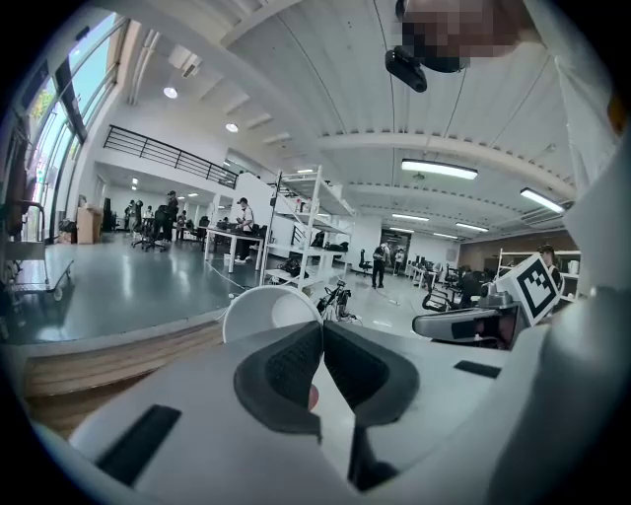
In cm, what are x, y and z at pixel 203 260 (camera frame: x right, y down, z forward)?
(-257.2, 24.2, 287.6)

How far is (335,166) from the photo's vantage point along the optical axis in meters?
3.05

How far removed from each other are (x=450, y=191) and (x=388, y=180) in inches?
64.28

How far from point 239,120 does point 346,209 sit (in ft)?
20.63

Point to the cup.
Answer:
(264,310)

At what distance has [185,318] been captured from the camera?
3.325ft

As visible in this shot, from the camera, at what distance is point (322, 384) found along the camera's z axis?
3.315ft

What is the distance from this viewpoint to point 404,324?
2.26 metres

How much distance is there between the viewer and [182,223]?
14.613 ft

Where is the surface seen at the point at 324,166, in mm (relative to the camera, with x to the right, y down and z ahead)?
(149, -1704, 2771)

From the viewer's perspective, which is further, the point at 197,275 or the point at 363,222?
the point at 363,222

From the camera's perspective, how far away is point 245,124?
4.87m

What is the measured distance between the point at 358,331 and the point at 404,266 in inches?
262.35

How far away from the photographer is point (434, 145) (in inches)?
58.13

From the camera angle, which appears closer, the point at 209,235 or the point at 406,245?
the point at 209,235

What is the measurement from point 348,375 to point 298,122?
8.149 feet

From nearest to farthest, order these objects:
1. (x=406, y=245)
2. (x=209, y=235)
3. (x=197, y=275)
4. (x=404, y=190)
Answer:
(x=197, y=275) < (x=209, y=235) < (x=404, y=190) < (x=406, y=245)

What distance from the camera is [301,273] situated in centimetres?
160.3
